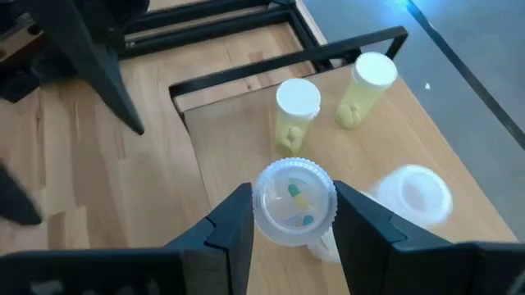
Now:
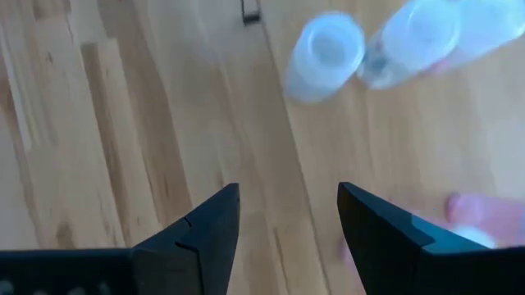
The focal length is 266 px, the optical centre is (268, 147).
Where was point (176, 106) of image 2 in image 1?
hidden
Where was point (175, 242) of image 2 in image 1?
on the gripper
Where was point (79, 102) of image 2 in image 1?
hidden
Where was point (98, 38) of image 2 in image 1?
[67, 208]
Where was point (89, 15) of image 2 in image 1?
[62, 187]
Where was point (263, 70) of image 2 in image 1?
hidden
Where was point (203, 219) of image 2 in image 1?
on the gripper
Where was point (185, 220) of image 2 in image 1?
on the gripper
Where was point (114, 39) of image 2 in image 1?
[83, 207]
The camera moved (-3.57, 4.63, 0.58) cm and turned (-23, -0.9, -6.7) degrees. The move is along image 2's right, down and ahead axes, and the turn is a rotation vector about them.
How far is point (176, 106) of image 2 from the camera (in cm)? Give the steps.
Match in image 1: hidden, so can't triangulate
Estimated depth ~ 32.3 cm
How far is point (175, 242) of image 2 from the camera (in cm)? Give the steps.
Match in image 1: it moves with the camera, so can't triangulate
Estimated depth ~ 6.0 cm
